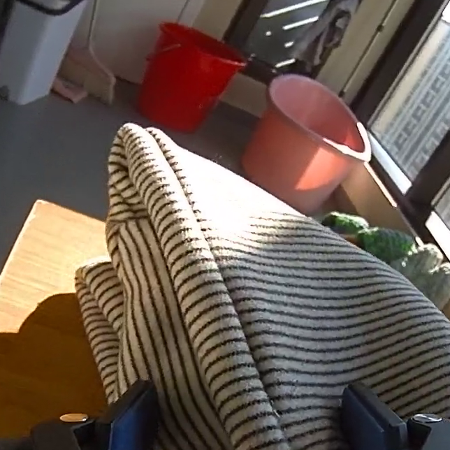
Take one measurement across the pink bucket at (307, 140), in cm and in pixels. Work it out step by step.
Actual size ~ 35.4 cm
Edges: (262, 117), (350, 172)
Apparent size = sqrt((350 - 262)**2 + (172 - 117)**2) = 104 px
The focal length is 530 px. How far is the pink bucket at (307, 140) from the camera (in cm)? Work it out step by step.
Distance from the camera = focal length * actual size / apparent size = 530 * 35.4 / 104 = 180.4 cm
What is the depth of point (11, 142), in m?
1.297
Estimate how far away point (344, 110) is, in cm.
196.2
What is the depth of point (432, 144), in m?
1.824
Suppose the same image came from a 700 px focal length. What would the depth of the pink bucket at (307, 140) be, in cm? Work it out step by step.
Distance from the camera = focal length * actual size / apparent size = 700 * 35.4 / 104 = 238.3 cm
